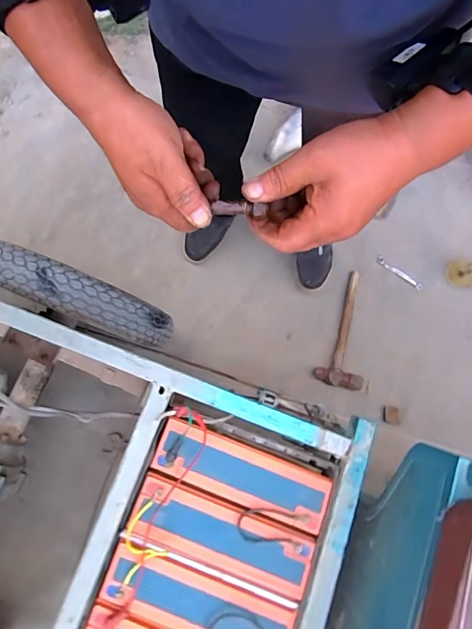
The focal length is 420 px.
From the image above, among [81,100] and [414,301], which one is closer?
[81,100]

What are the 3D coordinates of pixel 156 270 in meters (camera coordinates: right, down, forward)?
(-0.218, -0.130, 1.136)

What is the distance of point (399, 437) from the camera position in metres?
1.112

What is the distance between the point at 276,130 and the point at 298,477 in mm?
856

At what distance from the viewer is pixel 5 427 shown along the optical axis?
86.0 cm

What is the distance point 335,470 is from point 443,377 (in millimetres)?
629

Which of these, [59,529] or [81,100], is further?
[59,529]

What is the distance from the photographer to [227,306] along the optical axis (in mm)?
1158

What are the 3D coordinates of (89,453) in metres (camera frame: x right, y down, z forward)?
(-0.366, 0.336, 1.107)

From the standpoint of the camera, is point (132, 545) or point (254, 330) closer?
point (132, 545)

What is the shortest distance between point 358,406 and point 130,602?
685 mm

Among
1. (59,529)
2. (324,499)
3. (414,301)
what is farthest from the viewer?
(414,301)

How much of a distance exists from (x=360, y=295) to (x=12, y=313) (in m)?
0.854

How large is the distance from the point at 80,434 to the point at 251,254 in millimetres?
658

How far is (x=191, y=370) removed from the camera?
1042mm

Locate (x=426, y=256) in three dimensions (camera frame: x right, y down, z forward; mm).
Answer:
(535, -172, 1171)

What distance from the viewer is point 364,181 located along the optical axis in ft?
0.928

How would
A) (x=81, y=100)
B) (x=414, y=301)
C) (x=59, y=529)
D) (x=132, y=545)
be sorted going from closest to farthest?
(x=81, y=100)
(x=132, y=545)
(x=59, y=529)
(x=414, y=301)

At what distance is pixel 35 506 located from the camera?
1085 millimetres

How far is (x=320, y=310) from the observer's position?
1.163 metres

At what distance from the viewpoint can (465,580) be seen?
1.505ft

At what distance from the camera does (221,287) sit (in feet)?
3.807

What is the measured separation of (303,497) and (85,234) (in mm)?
873
